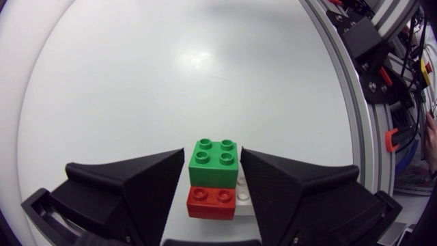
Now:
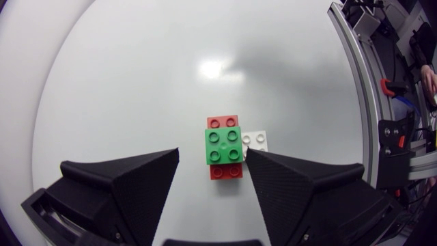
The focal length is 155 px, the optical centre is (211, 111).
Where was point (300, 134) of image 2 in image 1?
[245, 25]
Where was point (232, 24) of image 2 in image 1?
out of view
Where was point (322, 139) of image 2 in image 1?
[270, 29]
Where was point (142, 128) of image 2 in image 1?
[113, 47]
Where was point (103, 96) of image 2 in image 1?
[85, 42]
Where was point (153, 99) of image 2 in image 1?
[124, 28]
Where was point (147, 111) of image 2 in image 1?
[118, 35]
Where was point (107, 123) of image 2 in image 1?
[86, 56]
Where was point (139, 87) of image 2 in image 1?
[115, 25]
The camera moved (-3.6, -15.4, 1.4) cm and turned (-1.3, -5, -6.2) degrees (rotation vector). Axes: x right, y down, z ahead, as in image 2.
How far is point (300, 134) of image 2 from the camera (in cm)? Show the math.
Match in image 1: (245, 25)
Lens distortion: too large to triangulate
Depth ≈ 17.8 cm
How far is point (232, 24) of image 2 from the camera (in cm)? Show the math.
Match in image 1: out of view, so can't triangulate
Depth ≈ 24.1 cm
